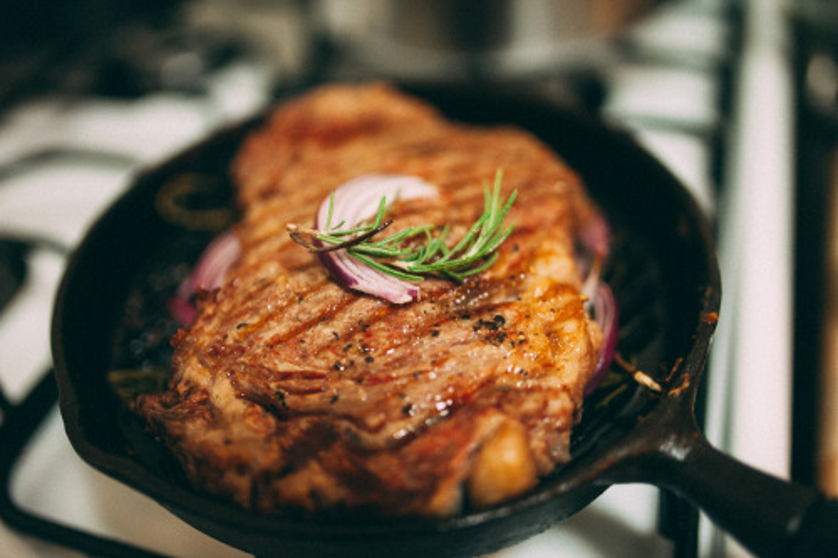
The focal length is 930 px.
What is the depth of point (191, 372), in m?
0.358
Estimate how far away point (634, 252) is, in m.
0.451
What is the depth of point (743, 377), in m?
0.416
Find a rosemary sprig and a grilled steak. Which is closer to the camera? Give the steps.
Rosemary sprig: pixel (418, 242), depth: about 39.0 cm
Grilled steak: pixel (379, 359), depth: about 35.1 cm
Comparison: 35.1 < 39.0
Closer: grilled steak
